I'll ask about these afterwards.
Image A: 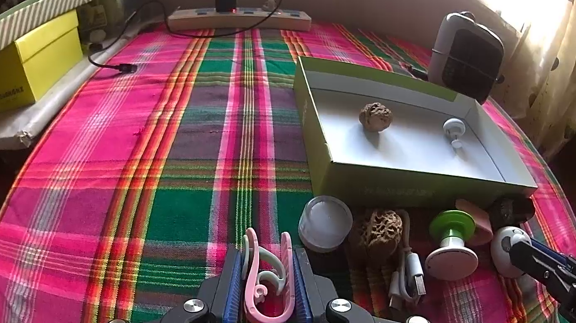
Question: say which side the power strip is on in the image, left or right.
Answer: left

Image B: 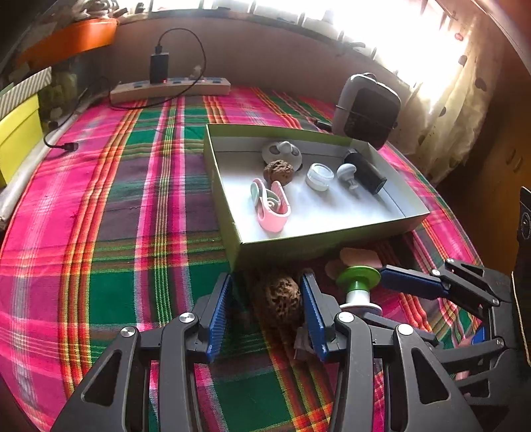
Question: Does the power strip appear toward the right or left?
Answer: left

